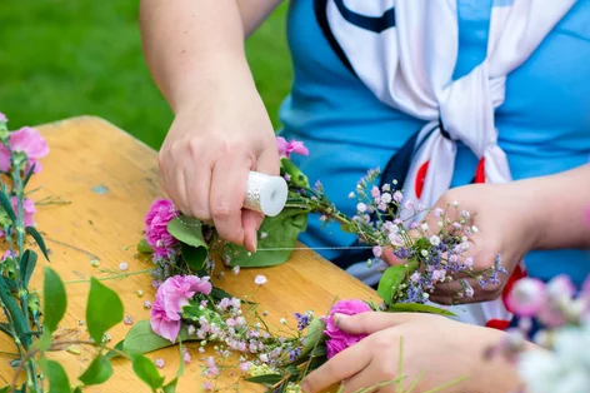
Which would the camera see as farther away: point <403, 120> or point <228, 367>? point <403, 120>
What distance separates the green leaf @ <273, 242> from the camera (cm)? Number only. 84.0
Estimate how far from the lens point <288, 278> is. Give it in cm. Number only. 82.5
